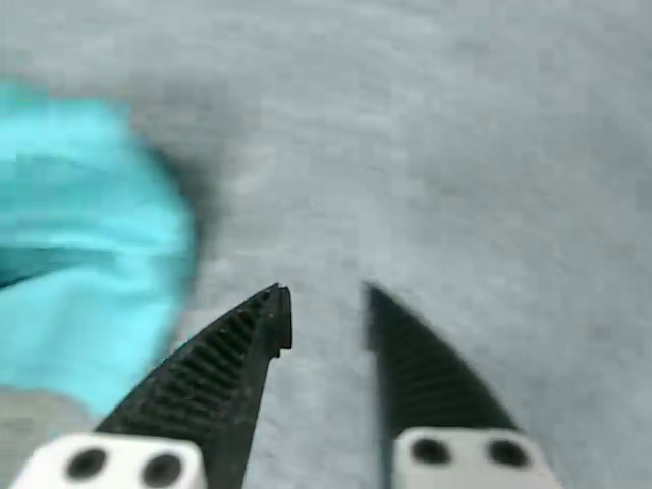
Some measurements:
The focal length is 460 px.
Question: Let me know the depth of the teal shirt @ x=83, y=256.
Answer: 0.197m.

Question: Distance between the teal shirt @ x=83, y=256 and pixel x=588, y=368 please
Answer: 0.229m.

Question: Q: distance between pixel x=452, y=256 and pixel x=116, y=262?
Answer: 0.143m.

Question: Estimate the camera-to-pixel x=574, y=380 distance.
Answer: 0.214m.

